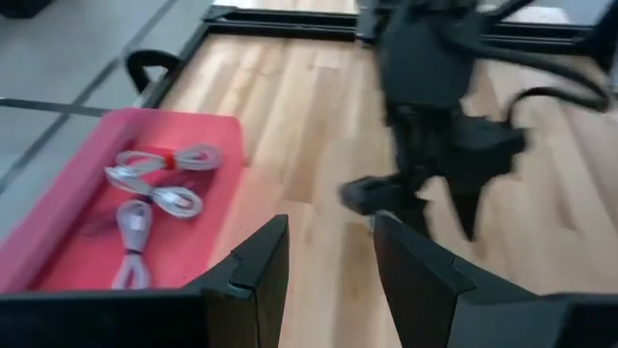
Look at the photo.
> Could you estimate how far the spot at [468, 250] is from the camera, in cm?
34.1 centimeters.
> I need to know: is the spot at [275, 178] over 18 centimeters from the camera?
Yes.
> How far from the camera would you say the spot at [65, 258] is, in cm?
34.6 centimeters.
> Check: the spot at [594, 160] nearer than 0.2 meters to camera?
No.
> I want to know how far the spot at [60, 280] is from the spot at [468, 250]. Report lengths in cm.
44.1 centimeters.
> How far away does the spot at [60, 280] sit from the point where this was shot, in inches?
12.9 inches.
